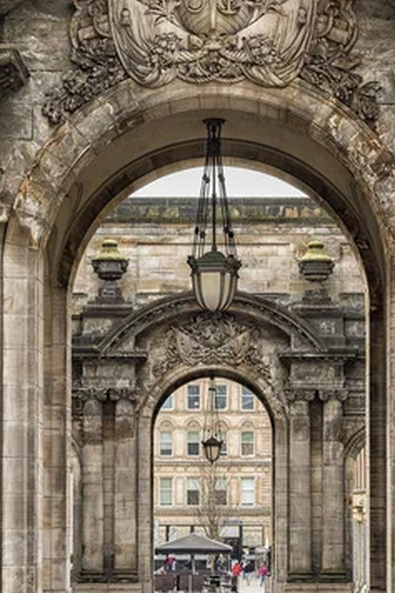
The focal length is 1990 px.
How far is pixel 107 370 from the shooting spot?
4871 centimetres

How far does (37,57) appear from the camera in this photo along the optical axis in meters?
23.3

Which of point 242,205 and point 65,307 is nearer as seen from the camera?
point 65,307

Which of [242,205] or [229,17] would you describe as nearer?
[229,17]

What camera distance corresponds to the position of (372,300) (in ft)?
86.0

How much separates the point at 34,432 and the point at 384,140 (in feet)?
17.4

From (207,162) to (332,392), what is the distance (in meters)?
22.7

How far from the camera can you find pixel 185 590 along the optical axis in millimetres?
75684

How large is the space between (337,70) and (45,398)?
6.02 m

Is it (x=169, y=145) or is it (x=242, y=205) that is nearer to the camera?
(x=169, y=145)

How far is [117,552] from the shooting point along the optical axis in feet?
157

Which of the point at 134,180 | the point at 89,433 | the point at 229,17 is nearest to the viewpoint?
the point at 229,17

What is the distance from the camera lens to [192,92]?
23366 millimetres

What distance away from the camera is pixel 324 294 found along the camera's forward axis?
5143cm

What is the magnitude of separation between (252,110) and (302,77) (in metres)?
0.81

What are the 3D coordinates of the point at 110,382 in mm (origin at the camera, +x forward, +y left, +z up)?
(48666, 2124, -2103)

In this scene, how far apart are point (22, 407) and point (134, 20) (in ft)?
15.3

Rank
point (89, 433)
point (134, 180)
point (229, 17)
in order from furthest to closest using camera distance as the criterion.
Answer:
point (89, 433)
point (134, 180)
point (229, 17)

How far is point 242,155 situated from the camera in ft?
89.9

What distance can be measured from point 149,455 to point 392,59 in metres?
26.6

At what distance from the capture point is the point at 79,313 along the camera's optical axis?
166ft

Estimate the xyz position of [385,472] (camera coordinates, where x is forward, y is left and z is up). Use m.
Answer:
(25.31, -2.41, -2.25)

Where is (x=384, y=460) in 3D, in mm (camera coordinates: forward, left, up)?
(25579, -2409, -2118)
